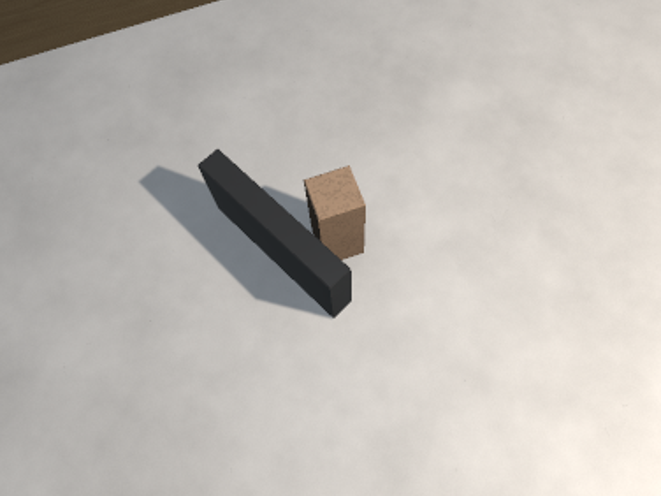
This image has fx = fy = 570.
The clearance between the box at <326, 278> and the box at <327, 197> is 0.5 cm.
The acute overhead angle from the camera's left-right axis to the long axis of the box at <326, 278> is 45 deg.
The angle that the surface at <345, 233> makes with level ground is 90 deg.
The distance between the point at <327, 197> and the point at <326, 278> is 4.8 cm.
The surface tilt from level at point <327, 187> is 0 deg.
